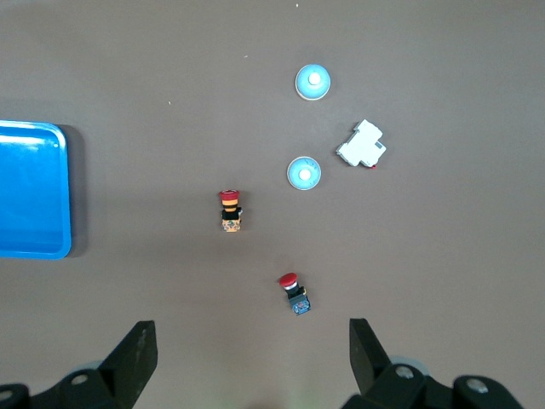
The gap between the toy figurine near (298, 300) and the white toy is 23.7 centimeters.
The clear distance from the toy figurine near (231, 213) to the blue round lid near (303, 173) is 9.6 centimeters.
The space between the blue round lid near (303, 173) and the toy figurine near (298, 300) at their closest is 16.9 centimeters.
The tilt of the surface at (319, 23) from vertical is 90°.
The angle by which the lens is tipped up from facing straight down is 9°.
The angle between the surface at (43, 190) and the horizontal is 1°.
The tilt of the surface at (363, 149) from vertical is 89°.
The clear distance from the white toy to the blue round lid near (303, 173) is 4.0 centimeters.
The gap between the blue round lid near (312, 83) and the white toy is 8.2 centimeters.
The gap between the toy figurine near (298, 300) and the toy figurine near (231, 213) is 12.9 centimeters.
